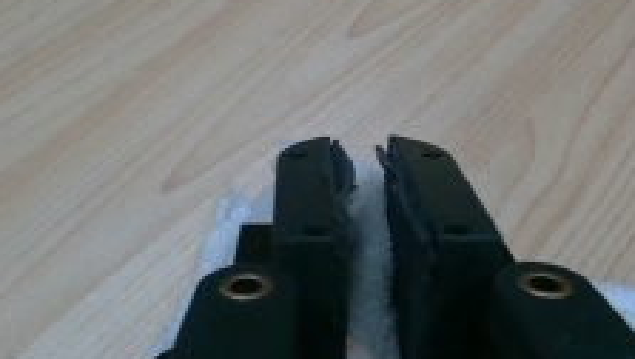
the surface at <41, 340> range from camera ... 14.6 cm
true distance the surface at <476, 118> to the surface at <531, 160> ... 2.0 cm
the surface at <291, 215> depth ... 8.6 cm
